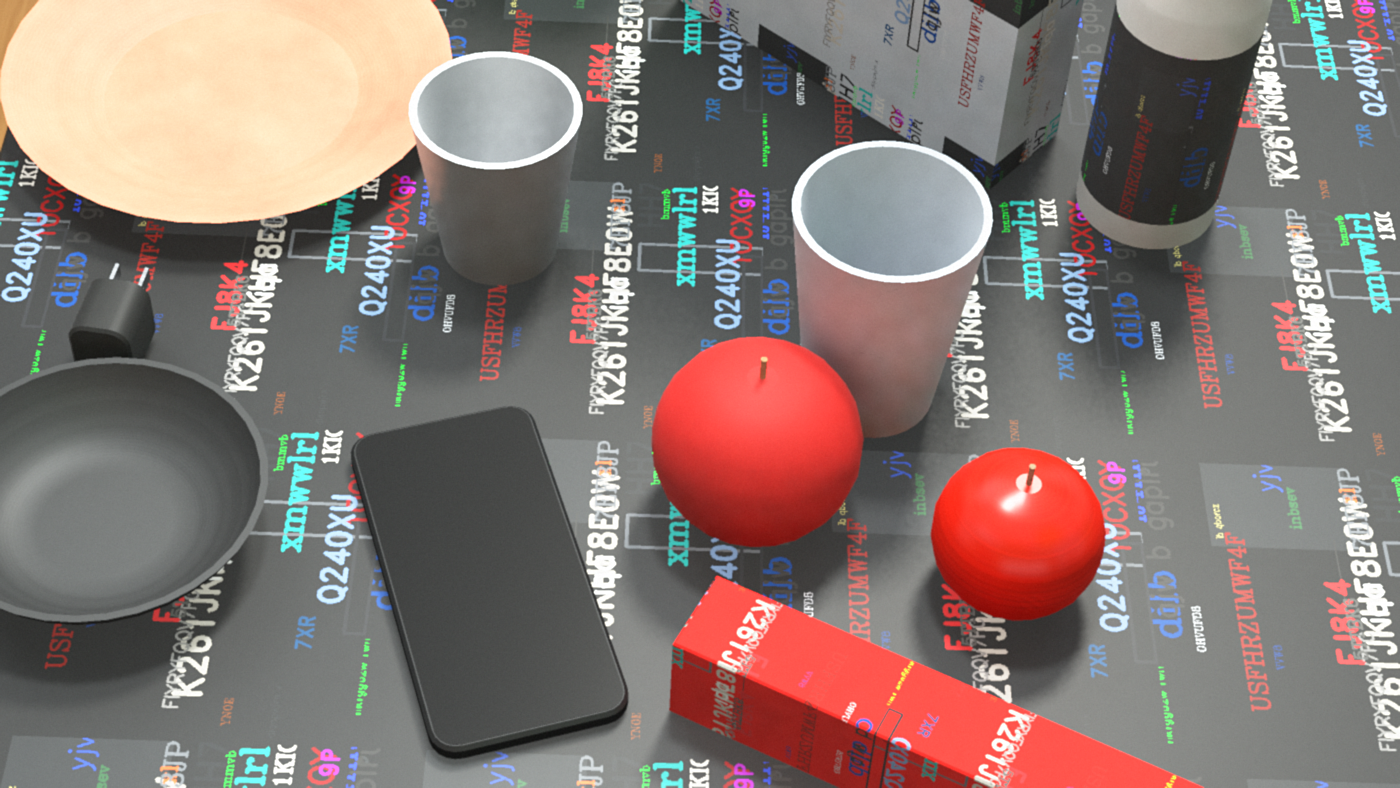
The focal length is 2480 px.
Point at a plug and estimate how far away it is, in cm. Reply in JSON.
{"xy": [113, 319], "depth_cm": 100.7}
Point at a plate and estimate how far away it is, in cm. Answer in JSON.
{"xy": [218, 99], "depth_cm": 113.9}
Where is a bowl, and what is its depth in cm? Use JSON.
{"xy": [120, 488], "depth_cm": 98.7}
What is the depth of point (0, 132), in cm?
219.3
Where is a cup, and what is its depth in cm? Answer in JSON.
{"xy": [886, 234], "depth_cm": 101.8}
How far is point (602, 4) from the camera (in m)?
1.200
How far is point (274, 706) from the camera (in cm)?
92.7
